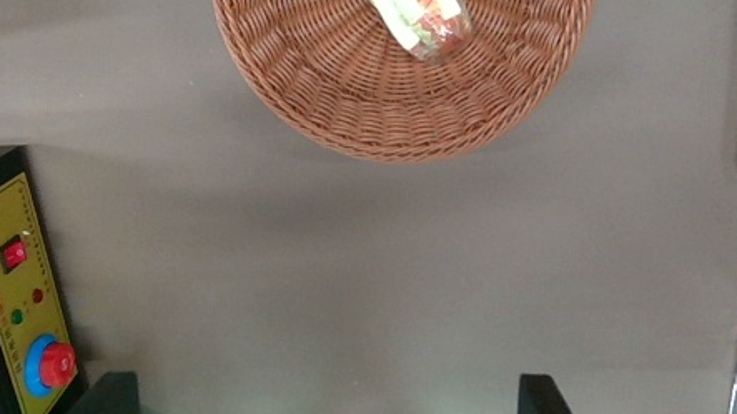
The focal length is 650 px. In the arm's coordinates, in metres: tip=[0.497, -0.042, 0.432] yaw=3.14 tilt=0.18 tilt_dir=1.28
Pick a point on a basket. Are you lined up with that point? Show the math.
Basket: pixel (295, 19)
Going straight down, the gripper lands at: (390, 75)
Gap right in the picture ≈ -0.080 m
Gap up in the picture ≈ 0.048 m
Picture right, in the arm's axes = (cos(yaw), sin(yaw)) = (cos(3.14), sin(3.14)) = (-1.000, 0.002)
Picture up, in the arm's axes = (-sin(yaw), cos(yaw)) = (-0.002, -1.000)
Move = gap right * picture right + gap up * picture up = -0.080 * (-1.000, 0.002) + 0.048 * (-0.002, -1.000) = (0.080, -0.048) m
Goal = tip + move = (0.497, -0.042) + (0.080, -0.048) = (0.577, -0.090) m
Distance to move = sqrt(0.080^2 + (-0.048)^2) = 0.093 m
Lined up (within 0.02 m)? 0.093 >= 0.02, so no
